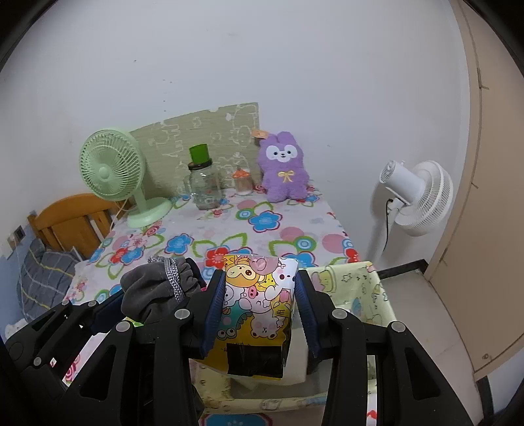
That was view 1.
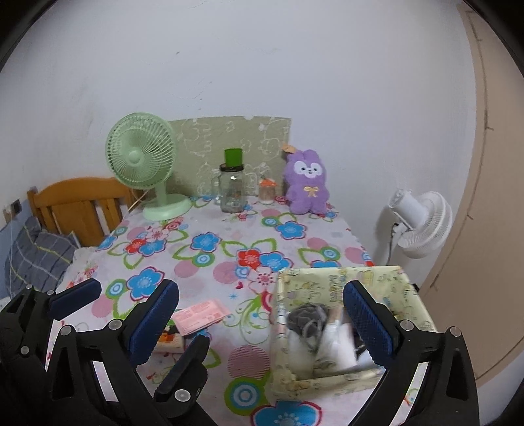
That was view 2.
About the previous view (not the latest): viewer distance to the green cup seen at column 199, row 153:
50.0 centimetres
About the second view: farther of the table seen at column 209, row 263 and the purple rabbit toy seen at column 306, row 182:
The purple rabbit toy
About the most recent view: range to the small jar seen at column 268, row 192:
63.5 centimetres
